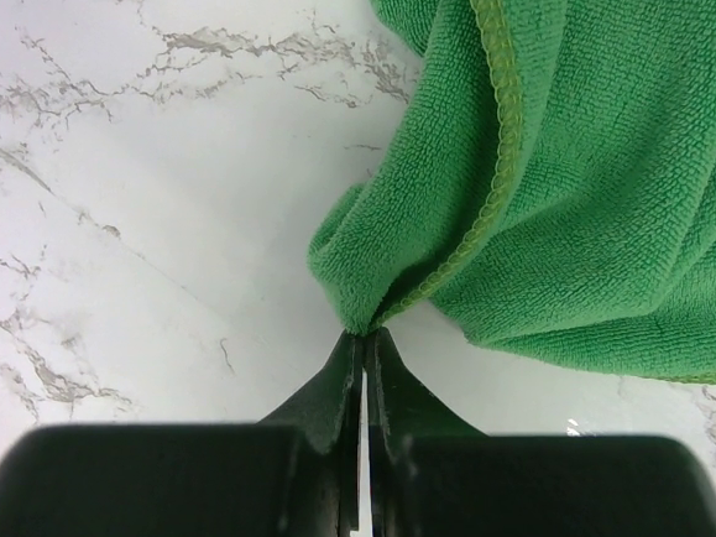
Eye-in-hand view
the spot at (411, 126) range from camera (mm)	125
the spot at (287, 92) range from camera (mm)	161
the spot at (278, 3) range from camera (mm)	159
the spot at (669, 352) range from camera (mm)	131
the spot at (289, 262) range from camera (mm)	168
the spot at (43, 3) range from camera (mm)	185
